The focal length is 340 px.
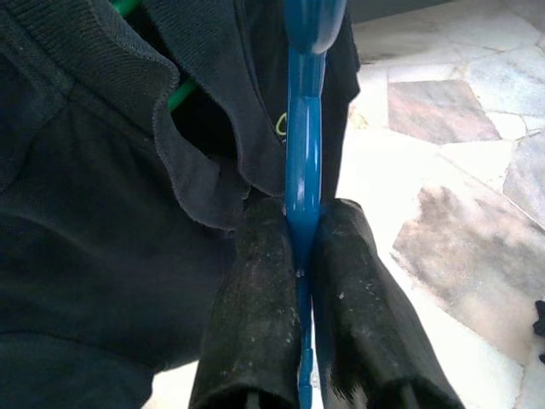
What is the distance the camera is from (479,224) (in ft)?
2.58

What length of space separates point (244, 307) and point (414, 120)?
1.03 meters

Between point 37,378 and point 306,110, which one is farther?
point 37,378

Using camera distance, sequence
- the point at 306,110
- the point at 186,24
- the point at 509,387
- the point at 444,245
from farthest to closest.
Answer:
the point at 444,245, the point at 509,387, the point at 186,24, the point at 306,110

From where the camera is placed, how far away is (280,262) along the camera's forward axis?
0.07m

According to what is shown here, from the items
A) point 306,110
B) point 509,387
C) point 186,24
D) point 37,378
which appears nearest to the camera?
point 306,110

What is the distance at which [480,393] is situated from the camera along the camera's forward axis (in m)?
0.62

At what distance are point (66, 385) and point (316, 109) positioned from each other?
0.672 feet

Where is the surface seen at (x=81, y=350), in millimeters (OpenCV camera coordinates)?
(-110, 82, 193)

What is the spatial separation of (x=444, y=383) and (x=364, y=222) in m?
0.04

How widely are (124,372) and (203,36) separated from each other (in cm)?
20.5

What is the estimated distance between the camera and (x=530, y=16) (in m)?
1.09

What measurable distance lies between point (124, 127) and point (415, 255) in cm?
75.3

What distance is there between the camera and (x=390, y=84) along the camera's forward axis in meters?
1.04

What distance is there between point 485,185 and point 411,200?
0.609 feet

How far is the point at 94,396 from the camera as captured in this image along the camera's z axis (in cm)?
20.1

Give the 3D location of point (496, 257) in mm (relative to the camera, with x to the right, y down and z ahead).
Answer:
(493, 111, 742)

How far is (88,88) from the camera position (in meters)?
0.12

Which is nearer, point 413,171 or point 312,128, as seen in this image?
point 312,128

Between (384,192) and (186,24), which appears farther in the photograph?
(384,192)

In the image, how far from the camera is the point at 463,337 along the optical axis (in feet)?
2.21

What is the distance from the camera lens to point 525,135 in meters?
0.88

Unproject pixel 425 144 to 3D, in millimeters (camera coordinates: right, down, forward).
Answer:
(414, -170, 919)
